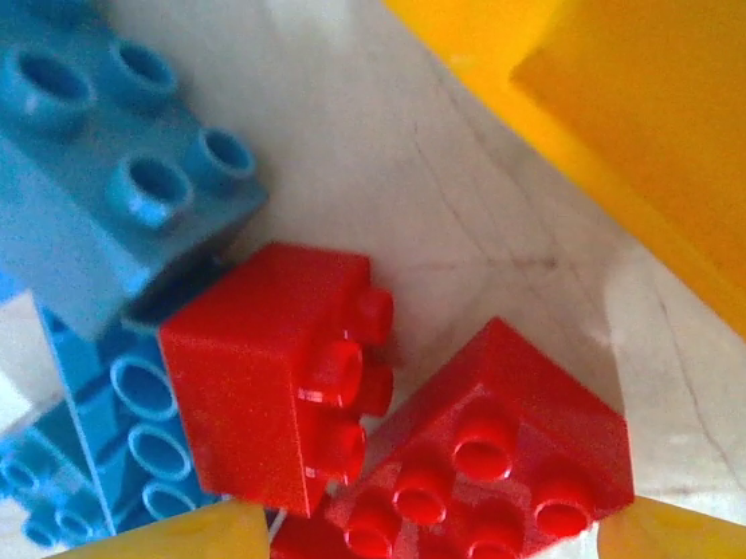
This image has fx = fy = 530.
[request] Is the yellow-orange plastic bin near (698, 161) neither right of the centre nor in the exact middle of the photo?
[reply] No.
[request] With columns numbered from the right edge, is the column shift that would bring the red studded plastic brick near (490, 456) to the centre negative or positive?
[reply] Positive.
